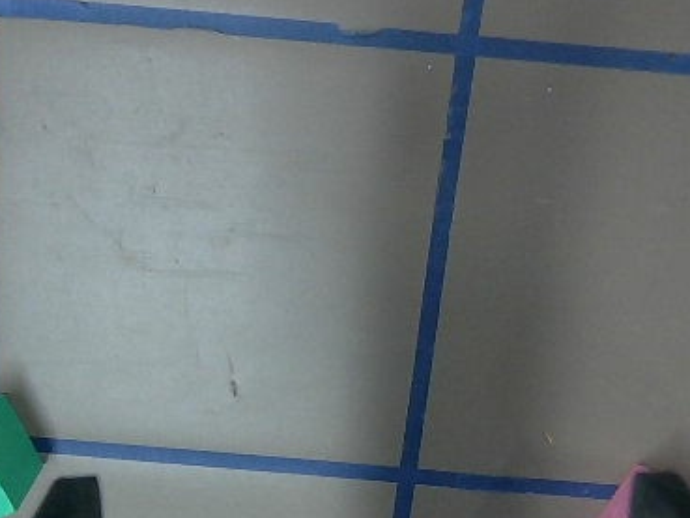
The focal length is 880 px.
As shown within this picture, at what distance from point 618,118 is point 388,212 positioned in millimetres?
124

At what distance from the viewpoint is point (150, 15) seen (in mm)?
429

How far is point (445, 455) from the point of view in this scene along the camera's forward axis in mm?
496

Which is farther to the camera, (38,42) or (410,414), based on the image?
(410,414)

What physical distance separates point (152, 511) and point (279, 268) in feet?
0.543

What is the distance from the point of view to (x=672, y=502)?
13.1 centimetres

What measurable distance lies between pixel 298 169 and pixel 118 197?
95mm

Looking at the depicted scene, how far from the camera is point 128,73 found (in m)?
0.436

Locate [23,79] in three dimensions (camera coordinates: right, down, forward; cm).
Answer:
(-16.2, -9.0, 43.5)

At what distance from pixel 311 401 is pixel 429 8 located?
217mm

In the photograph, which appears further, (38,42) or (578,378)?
(578,378)

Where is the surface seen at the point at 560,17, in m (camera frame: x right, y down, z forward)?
(0.105, -0.118, 0.436)

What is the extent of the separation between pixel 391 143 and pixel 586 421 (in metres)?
0.192

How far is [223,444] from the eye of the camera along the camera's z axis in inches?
19.31

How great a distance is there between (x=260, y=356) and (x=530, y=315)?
0.483 ft

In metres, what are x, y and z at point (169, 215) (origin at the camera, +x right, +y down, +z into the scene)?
(-0.092, -0.023, 0.455)

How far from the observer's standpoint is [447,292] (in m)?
0.471

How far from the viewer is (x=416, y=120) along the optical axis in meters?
0.446

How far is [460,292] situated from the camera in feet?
1.545

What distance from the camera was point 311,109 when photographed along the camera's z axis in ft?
1.455
